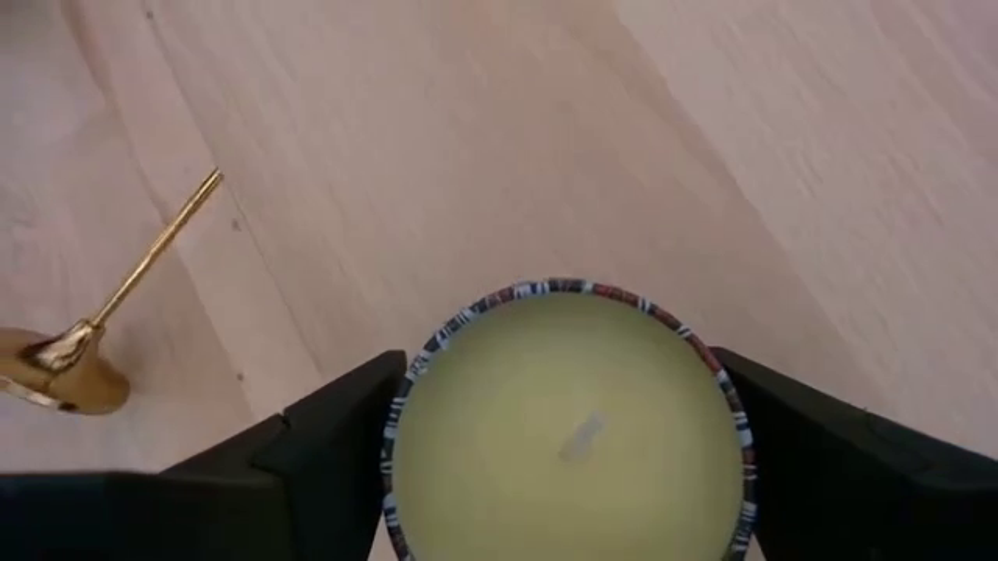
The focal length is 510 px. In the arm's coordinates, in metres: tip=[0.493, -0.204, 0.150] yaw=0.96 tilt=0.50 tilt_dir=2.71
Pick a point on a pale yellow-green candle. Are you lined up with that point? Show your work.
Pale yellow-green candle: at (569, 429)
Spot straight below the gripper: (549, 370)
Error right in the image ≈ 0.004 m
Error up in the image ≈ -0.011 m
Image right, in the arm's axes = (cos(yaw), sin(yaw)) = (cos(0.96), sin(0.96)) = (0.574, 0.819)
Image up, in the arm's axes = (-sin(yaw), cos(yaw)) = (-0.819, 0.574)
Move = error right × image right + error up × image up = 0.004 × (0.574, 0.819) + (-0.011) × (-0.819, 0.574) = (0.011, -0.003) m
Goal = tip + move = (0.493, -0.204) + (0.011, -0.003) = (0.504, -0.207) m
Length of the move = √(0.011² + (-0.003)²) = 0.011 m
Lined up (within 0.02 m)? 0.011 < 0.02, so yes
